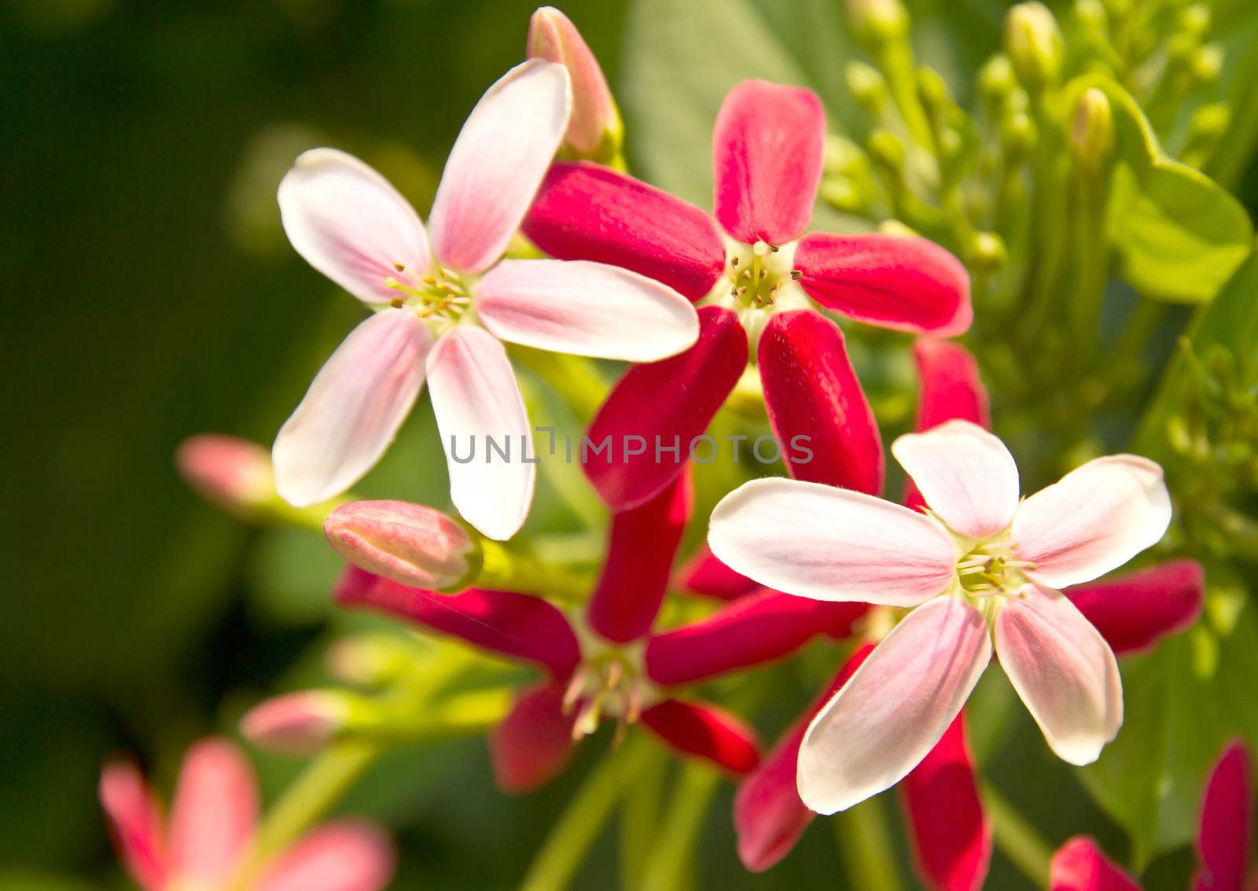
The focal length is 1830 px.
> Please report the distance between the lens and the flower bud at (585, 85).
Estimated at 12.0 cm.
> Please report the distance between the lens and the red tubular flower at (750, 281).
Estimated at 11.6 cm.
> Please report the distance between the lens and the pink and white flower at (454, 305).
Estimated at 12.0 cm.
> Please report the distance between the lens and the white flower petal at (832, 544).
Estimated at 10.7 cm.
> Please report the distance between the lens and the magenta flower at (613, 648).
Estimated at 12.5 cm.
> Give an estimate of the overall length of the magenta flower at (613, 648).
My estimate is 3.4 cm.
